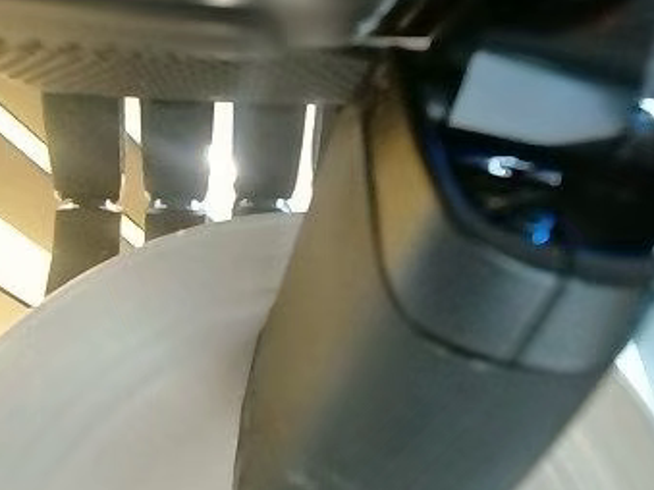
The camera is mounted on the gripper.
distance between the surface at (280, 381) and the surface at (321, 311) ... 1.5 cm
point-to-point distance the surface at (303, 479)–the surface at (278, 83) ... 5.0 cm
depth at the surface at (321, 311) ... 6.7 cm
